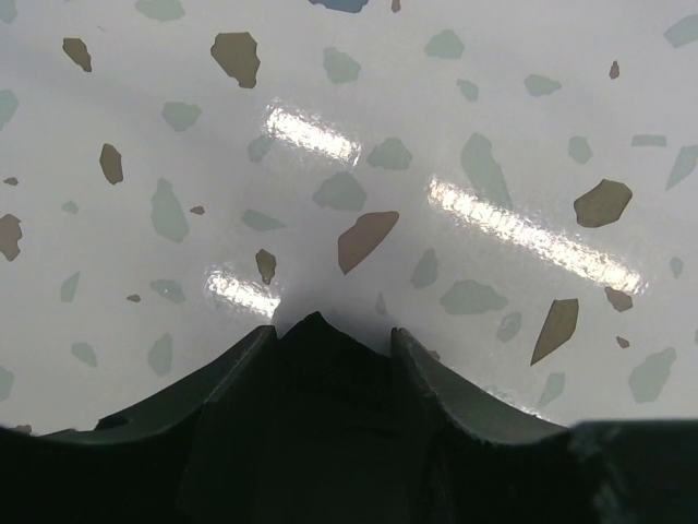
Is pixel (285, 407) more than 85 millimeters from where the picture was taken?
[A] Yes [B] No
[A] Yes
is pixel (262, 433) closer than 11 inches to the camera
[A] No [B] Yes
[B] Yes
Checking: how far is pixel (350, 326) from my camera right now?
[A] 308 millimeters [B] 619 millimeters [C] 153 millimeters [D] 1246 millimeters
[C] 153 millimeters
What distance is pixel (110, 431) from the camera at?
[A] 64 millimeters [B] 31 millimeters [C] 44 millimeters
[A] 64 millimeters
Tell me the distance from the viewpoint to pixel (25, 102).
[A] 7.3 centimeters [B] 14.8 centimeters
[B] 14.8 centimeters
